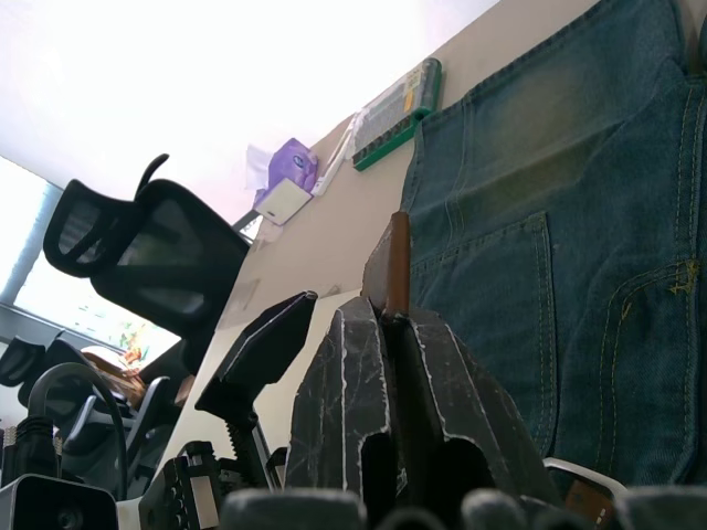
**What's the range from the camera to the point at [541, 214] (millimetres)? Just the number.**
310

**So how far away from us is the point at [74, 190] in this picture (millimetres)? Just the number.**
967

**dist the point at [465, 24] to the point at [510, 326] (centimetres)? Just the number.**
64.5

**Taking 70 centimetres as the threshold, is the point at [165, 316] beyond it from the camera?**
Yes.

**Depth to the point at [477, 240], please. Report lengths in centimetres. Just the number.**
35.0

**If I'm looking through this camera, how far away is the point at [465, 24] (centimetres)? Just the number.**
73.7

